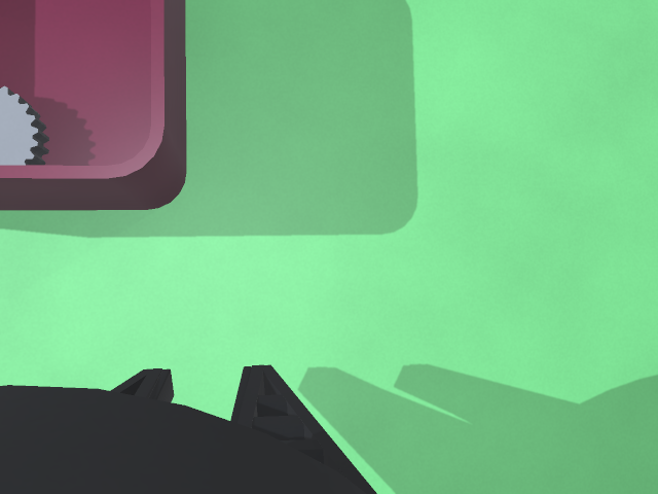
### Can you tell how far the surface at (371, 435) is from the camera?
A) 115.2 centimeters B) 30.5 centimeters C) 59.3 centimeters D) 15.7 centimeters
D

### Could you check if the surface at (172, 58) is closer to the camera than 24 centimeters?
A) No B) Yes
B

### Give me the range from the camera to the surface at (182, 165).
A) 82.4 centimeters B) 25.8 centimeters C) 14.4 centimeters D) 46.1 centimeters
C

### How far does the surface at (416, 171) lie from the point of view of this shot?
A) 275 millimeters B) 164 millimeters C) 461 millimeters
B

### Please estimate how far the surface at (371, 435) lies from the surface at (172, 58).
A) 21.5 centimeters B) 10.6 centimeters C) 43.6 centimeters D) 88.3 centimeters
B

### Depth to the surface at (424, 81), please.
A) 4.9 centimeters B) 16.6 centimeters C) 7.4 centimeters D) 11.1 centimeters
B

